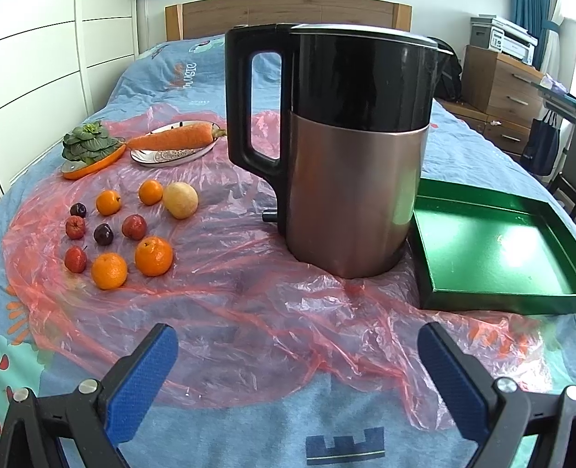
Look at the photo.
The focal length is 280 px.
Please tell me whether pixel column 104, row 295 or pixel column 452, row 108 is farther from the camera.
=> Pixel column 452, row 108.
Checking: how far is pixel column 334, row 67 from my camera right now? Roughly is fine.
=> 178 mm.
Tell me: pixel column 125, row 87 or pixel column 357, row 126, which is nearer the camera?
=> Pixel column 357, row 126.
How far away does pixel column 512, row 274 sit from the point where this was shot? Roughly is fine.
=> 272 mm.
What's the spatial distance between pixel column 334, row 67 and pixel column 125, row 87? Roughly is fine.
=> 1308 mm.
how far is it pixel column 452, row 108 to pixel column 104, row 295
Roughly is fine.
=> 1783 mm.
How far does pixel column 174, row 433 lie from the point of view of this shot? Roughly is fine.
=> 164 mm.
